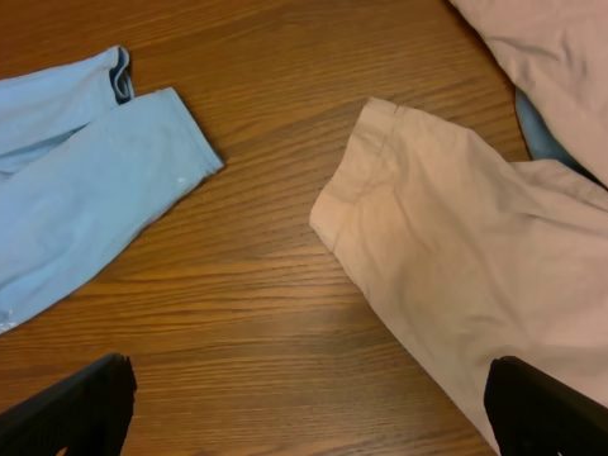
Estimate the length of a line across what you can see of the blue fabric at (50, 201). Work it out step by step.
True size: about 21.4 cm
Endpoints: (17, 78), (74, 289)
Size in pixels = sqrt((74 - 17)^2 + (289 - 78)^2) = 219 px
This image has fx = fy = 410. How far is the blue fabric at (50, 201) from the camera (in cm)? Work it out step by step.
Depth = focal length * true size / size in pixels = 410 * 21.4 / 219 = 40.1 cm
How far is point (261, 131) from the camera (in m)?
0.368
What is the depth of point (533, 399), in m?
0.076
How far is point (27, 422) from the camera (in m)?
0.062
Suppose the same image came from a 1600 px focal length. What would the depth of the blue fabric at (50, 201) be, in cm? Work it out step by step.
Depth = focal length * true size / size in pixels = 1600 * 21.4 / 219 = 156.3 cm
